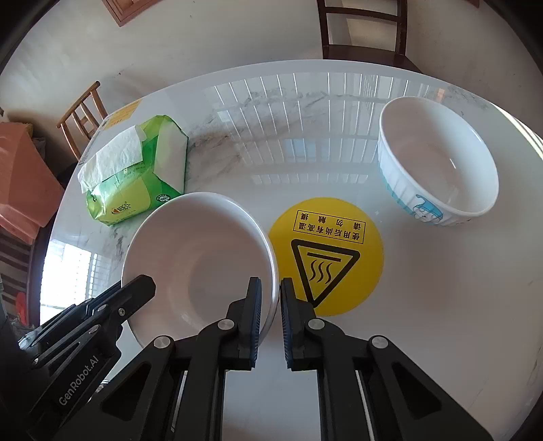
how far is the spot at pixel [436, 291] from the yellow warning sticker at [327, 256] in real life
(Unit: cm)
10 centimeters.

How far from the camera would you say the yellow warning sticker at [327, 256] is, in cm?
16 centimeters.

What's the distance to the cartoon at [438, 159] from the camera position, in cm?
16 centimeters.

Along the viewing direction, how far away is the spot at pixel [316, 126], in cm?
21 centimeters.

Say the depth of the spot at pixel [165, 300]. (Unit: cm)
15 centimeters.

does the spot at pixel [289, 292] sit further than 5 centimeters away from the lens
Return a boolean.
True

